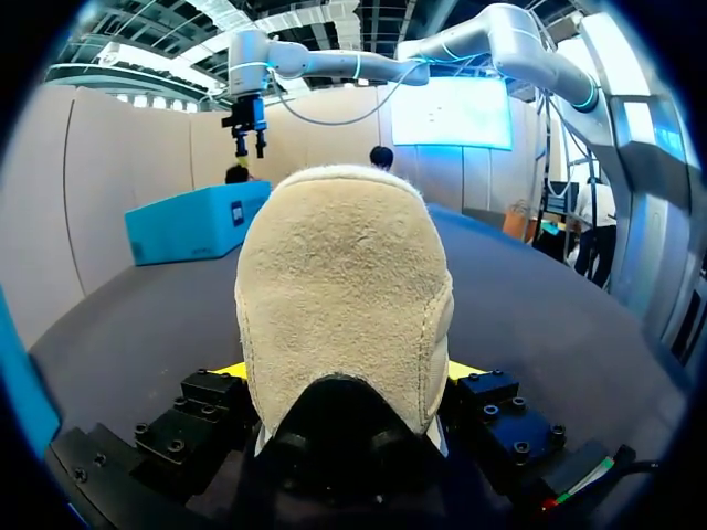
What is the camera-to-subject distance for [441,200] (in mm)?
2011

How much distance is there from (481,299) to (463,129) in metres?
1.888

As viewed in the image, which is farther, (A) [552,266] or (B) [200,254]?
(B) [200,254]

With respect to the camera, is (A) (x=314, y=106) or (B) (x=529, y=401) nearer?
(B) (x=529, y=401)

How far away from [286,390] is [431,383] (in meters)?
0.042

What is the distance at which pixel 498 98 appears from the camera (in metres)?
1.224

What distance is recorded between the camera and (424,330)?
6.0 centimetres

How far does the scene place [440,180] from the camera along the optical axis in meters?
1.948

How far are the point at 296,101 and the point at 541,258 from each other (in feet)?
8.863

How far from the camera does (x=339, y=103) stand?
1964 mm

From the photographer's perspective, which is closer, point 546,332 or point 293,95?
point 546,332

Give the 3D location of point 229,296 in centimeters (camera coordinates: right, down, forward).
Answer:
(-15.0, 3.2, 25.9)

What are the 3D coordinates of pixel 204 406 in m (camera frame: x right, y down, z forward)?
(-0.046, 0.043, 0.053)

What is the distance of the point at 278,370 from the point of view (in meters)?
0.059

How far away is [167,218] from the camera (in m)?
0.366

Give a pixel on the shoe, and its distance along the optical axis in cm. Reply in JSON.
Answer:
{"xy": [344, 276], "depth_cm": 5.9}

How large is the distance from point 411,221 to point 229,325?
20.8cm

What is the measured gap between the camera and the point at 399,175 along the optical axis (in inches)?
79.54
